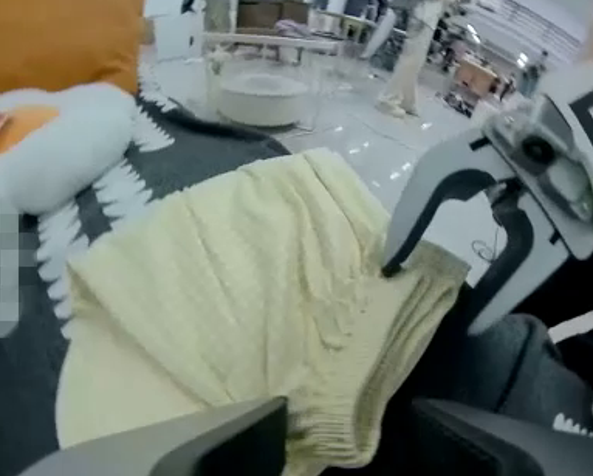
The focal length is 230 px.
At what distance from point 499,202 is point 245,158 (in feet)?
0.904

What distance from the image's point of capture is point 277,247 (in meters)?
0.147

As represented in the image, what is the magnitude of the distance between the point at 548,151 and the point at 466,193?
0.058 meters

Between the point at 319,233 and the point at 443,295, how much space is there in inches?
3.52

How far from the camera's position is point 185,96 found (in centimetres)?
170.7

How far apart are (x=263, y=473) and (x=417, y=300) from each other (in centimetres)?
11.6

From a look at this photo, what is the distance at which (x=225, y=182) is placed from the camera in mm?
182

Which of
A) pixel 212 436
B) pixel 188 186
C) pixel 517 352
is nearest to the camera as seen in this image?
pixel 212 436

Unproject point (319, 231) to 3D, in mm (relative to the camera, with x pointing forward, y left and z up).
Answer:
(155, -15, 4)

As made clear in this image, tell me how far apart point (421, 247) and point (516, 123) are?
9.5 centimetres

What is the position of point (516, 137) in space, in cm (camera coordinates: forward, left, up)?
(8.8, -10.9, 6.1)

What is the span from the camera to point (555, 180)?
7.8cm

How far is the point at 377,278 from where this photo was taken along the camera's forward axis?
136 mm

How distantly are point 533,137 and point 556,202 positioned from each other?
0.039m

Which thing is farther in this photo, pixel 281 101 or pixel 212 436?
pixel 281 101

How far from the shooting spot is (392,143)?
52.59 inches

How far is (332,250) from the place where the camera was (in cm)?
14.8

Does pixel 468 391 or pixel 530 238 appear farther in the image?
pixel 468 391

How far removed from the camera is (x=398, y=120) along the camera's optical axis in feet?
5.449

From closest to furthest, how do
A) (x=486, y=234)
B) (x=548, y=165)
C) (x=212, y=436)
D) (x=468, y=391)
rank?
(x=212, y=436), (x=548, y=165), (x=468, y=391), (x=486, y=234)

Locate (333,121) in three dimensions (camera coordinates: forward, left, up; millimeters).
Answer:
(1404, -200, 716)

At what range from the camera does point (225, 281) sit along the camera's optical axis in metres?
0.136
